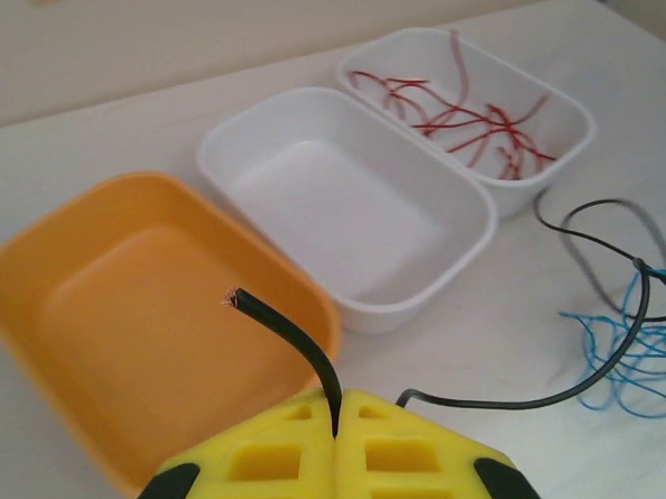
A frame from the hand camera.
Need the camera-distance difference: the surface at [556, 6] minus the surface at [438, 446].
=> Approx. 61.1 cm.
I'm trying to tell which is farther from the camera, the surface at [38, 88] or the orange tray at pixel [38, 319].
=> The surface at [38, 88].
From this vantage point, how far off is the surface at [289, 129]?
=> Approx. 45.5 cm.
Let me know the depth of the surface at [449, 369].
=> Approx. 33.4 cm.
